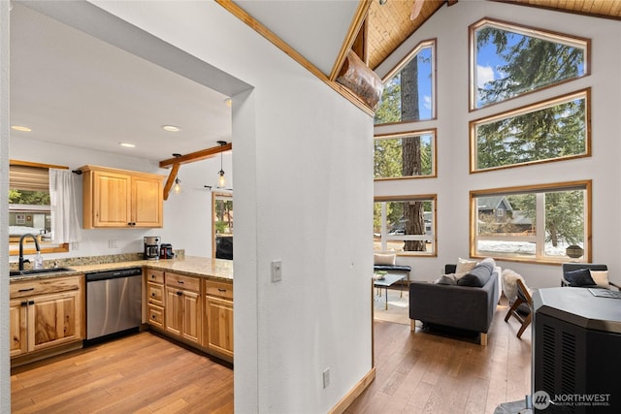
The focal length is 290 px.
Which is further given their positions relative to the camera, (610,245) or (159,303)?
(610,245)

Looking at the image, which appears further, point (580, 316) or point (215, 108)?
point (215, 108)

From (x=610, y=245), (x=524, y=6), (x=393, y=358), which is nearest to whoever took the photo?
(x=393, y=358)

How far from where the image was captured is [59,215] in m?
3.63

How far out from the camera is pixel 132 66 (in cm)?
191

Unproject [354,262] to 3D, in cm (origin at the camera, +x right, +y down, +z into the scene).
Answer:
(36, 45, 240)

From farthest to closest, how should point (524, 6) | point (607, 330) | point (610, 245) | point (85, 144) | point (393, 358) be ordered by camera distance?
point (524, 6), point (610, 245), point (85, 144), point (393, 358), point (607, 330)

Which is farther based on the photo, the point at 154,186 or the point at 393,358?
the point at 154,186

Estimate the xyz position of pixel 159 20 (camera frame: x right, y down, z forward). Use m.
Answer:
(-0.56, -0.69, 1.08)

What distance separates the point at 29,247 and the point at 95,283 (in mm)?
935

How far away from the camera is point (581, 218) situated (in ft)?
16.2

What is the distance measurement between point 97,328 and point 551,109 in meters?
7.65

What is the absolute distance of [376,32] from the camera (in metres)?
6.08

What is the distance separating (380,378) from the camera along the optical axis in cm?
268

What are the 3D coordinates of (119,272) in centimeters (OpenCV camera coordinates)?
(-235, 81, 362)

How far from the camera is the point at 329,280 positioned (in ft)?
6.73

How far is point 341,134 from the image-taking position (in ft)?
7.34

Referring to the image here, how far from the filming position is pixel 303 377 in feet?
5.85

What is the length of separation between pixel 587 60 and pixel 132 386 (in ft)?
24.8

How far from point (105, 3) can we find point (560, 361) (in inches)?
85.3

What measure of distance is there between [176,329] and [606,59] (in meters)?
7.29

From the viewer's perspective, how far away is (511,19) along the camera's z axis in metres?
5.68

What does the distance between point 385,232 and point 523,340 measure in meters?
3.80
